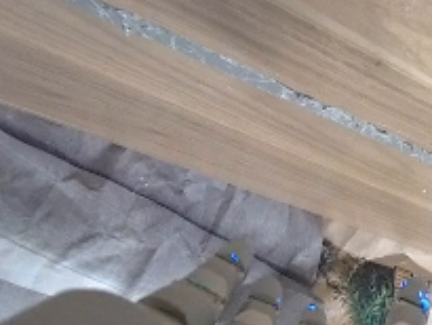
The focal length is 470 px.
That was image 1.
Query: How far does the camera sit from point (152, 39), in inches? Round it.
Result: ~12 in
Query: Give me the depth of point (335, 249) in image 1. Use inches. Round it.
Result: ~22 in
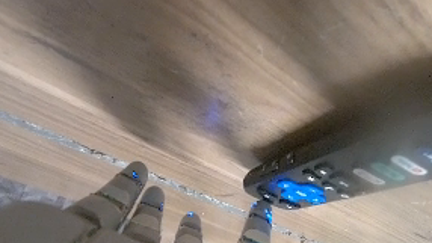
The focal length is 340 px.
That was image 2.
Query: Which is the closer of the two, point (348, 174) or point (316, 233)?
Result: Point (348, 174)
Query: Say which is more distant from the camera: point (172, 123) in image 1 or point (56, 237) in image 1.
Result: Point (56, 237) in image 1
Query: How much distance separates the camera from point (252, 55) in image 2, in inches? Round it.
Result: ~5 in
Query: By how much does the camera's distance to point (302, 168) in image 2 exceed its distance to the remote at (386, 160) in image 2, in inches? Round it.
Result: ~1 in
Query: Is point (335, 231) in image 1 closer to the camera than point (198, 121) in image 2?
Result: No
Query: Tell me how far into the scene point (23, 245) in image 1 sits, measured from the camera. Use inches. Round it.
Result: ~19 in
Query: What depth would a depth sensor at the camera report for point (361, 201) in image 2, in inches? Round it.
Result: ~9 in
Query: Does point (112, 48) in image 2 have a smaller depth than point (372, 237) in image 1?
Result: Yes
